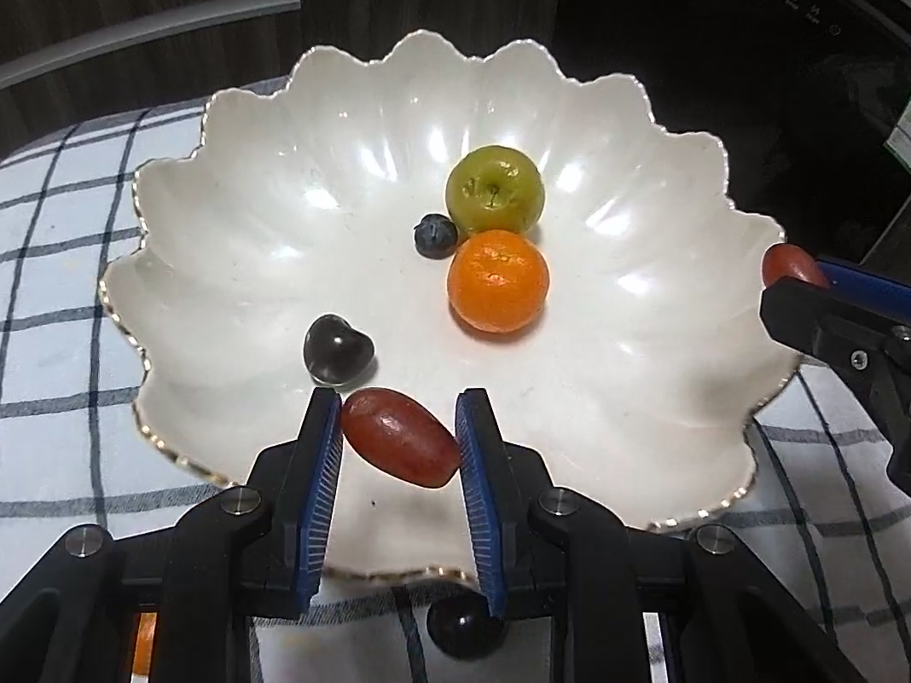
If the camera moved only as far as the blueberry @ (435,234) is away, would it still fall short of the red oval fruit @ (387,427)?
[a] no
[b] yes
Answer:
[a] no
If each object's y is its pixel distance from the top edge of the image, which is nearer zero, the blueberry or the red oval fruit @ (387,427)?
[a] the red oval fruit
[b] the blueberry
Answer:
[b] the blueberry
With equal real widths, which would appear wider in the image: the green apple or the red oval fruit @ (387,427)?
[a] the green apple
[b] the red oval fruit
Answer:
[b] the red oval fruit
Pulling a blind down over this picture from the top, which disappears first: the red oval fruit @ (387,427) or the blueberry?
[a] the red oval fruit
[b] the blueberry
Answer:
[b] the blueberry
